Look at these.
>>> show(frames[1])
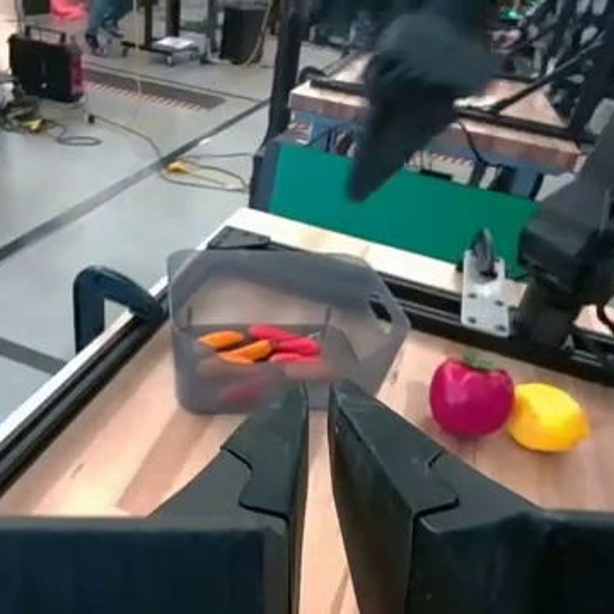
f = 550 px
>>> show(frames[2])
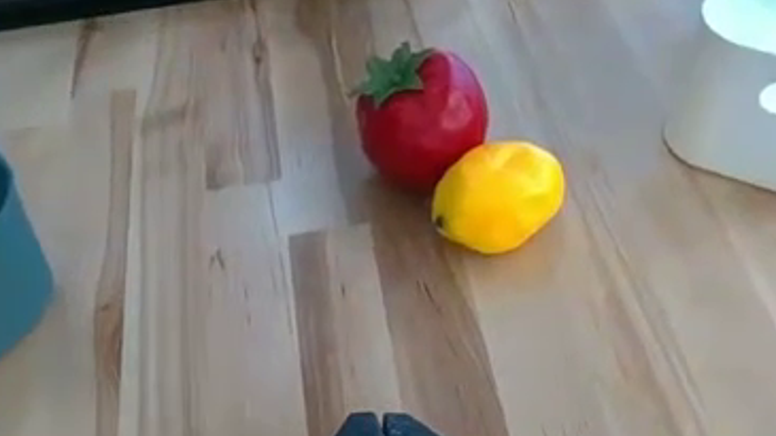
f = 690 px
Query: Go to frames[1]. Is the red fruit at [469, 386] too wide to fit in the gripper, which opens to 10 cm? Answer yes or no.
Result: no
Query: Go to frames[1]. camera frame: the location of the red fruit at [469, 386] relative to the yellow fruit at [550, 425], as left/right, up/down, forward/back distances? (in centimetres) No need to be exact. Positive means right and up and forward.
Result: (-7, 3, 0)
